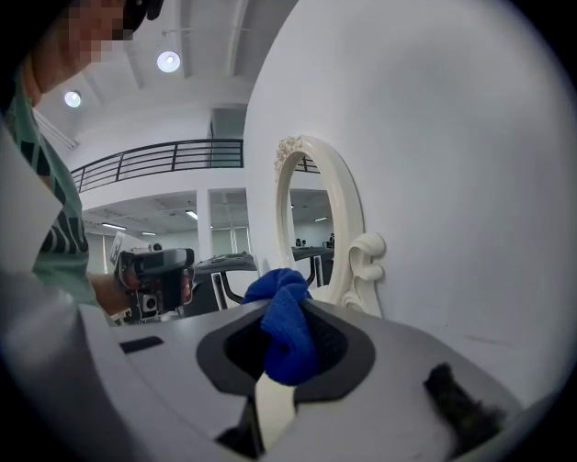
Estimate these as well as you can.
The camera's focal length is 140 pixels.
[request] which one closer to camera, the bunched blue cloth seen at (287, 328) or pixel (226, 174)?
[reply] bunched blue cloth seen at (287, 328)
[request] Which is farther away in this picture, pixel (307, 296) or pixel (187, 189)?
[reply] pixel (187, 189)
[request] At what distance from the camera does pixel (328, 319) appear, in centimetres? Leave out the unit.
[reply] 7
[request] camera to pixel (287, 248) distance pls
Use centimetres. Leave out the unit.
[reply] 73
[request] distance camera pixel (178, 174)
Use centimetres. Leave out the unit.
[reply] 239
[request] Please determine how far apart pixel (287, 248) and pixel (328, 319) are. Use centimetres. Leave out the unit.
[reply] 66
